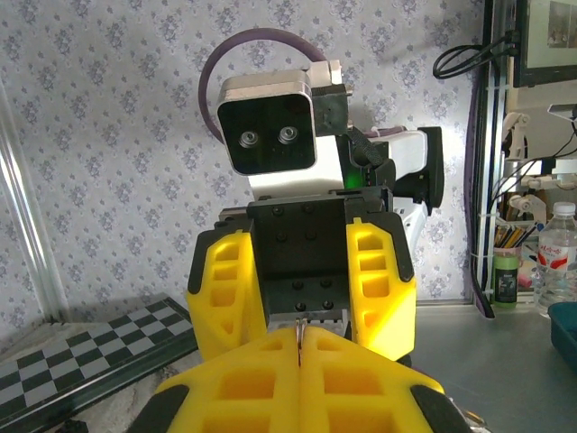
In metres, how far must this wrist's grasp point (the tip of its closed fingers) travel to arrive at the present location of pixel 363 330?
0.038

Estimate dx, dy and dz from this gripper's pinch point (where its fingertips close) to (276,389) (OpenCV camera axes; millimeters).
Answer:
(-4, -4, -29)

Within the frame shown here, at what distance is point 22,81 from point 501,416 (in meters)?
1.085

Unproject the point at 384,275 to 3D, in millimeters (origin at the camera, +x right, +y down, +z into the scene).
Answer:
(36, 23, 139)

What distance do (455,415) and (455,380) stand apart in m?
0.604

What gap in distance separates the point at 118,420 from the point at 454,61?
2.648 feet

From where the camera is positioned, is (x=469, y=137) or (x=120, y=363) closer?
(x=120, y=363)

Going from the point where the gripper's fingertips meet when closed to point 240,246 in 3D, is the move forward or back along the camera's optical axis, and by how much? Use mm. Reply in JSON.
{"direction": "forward", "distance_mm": 68}

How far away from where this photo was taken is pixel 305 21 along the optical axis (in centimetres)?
66.9

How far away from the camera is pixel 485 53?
0.508 m

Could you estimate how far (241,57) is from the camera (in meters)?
0.700

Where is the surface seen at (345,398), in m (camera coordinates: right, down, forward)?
(0.009, 0.031, 0.060)

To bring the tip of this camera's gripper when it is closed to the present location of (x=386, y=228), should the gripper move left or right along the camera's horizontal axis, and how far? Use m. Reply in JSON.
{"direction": "right", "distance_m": 0.041}

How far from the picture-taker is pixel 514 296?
28.77 inches

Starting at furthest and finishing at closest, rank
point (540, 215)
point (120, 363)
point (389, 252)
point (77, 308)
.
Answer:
point (540, 215)
point (77, 308)
point (120, 363)
point (389, 252)

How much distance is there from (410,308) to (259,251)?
0.282 ft

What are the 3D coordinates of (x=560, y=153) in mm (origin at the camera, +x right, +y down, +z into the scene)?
(499, -118, 652)

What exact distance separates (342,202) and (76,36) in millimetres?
810

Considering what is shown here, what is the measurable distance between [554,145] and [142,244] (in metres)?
0.888

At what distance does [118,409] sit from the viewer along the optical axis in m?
0.562

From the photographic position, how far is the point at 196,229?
815mm

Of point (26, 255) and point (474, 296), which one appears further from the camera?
point (26, 255)

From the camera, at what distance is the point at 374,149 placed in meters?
0.317

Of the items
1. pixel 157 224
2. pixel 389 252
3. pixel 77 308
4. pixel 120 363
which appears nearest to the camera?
pixel 389 252

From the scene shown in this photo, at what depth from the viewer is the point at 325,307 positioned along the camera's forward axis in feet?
0.656

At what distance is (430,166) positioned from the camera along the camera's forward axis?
0.500 metres

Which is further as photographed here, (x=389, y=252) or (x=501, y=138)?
(x=501, y=138)
